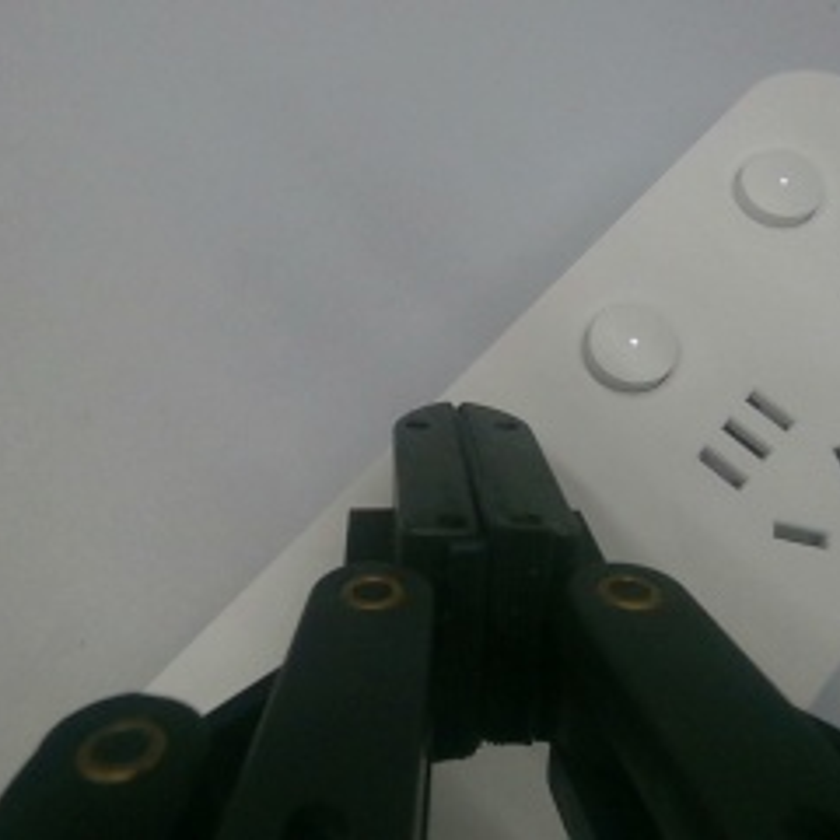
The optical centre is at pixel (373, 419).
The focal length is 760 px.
1. Locate the round switch button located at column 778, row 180 in 3D relative to the camera. Output x, y, z in cm, where the axes are x right, y down, z forward.
(6.8, -4.0, 12.8)
2. How many cm is the white plastic power strip from the camera along each axis? The axes are x right, y down, z forward; give signed x, y, z.
(6.1, -0.7, 11.7)
